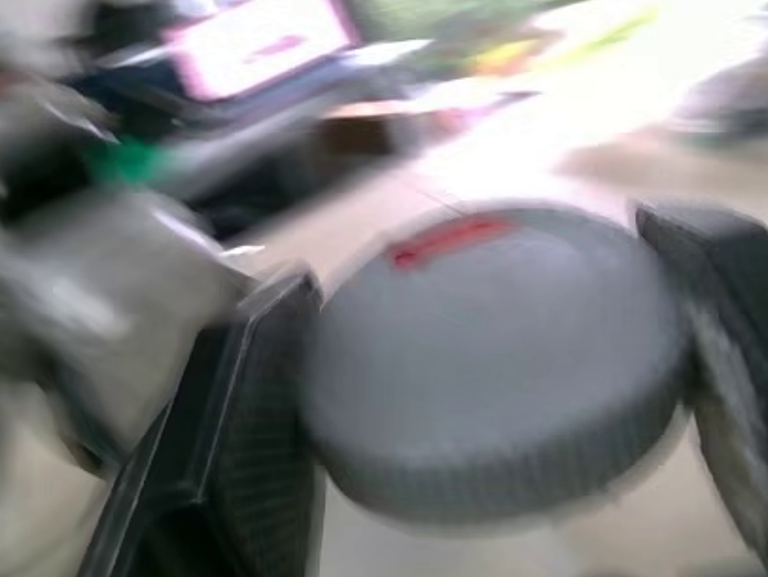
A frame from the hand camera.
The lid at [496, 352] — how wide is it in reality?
0.043 m

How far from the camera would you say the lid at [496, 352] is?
0.083 m

